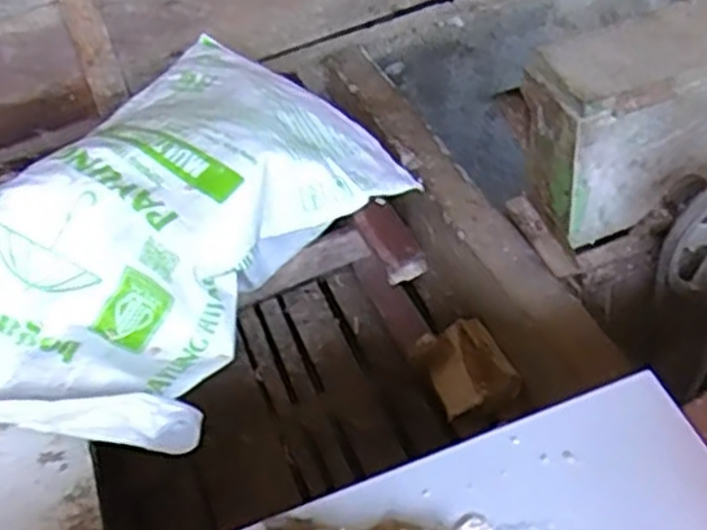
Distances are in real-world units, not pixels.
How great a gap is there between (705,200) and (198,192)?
62.6 centimetres

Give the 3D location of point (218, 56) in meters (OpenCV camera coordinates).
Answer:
(-0.221, -0.344, 1.376)

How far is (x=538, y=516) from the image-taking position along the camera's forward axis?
0.65 m

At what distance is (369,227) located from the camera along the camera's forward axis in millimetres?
1167

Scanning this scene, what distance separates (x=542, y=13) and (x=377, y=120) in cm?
61.5

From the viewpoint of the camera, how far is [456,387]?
1182 millimetres

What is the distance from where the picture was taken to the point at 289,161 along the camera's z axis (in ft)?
3.56

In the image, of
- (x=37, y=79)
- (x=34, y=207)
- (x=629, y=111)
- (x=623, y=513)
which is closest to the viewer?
(x=623, y=513)

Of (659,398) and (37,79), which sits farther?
(37,79)

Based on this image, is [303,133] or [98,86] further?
[98,86]

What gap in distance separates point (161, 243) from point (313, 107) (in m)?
0.35

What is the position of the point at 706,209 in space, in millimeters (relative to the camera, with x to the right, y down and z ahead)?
(422, -66, 969)

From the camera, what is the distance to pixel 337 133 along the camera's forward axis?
4.027 ft

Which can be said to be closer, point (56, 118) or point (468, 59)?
point (56, 118)

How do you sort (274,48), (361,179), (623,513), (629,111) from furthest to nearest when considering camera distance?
(274,48)
(361,179)
(629,111)
(623,513)

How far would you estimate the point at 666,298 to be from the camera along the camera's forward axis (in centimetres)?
111.9

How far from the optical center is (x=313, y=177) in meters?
1.10

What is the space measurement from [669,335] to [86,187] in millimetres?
816

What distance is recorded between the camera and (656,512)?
25.11 inches

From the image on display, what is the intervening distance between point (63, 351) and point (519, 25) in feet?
3.98

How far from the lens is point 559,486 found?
0.67m

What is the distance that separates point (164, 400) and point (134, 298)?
16.4cm

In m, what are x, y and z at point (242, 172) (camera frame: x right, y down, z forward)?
(-0.141, -0.119, 1.068)
